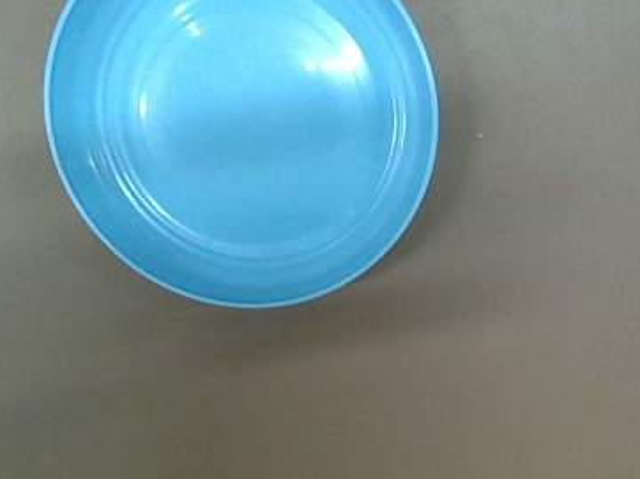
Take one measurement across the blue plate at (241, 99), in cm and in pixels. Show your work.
True size ~ 19.6 cm
Opposite edges: (46, 108), (437, 108)
Size in pixels = 437 - 46 = 391 px
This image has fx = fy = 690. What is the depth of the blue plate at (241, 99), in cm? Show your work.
Distance from the camera = focal length * true size / size in pixels = 690 * 19.6 / 391 = 34.6 cm
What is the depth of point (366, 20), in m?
0.345
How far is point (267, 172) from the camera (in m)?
0.371
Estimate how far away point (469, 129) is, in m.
0.370
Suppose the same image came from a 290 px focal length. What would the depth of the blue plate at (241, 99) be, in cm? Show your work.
Distance from the camera = focal length * true size / size in pixels = 290 * 19.6 / 391 = 14.5 cm
